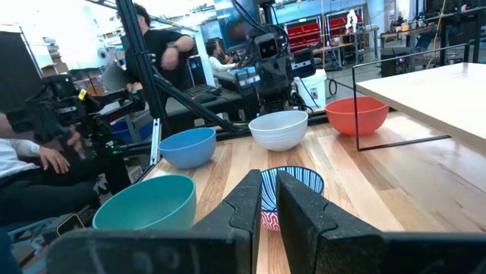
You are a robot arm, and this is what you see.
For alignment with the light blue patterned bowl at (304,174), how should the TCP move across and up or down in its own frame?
right 0.086 m, then down 0.136 m
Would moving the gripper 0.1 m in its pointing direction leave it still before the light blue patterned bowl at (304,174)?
yes
